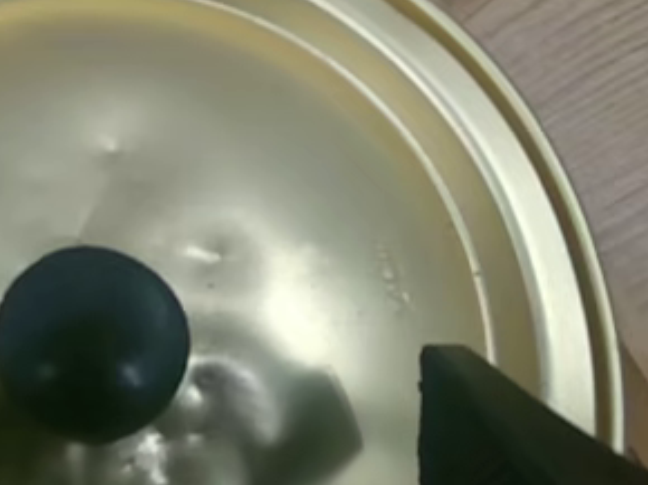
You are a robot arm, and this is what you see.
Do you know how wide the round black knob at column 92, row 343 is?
2.5 cm.
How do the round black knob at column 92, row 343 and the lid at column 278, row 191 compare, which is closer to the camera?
The round black knob.
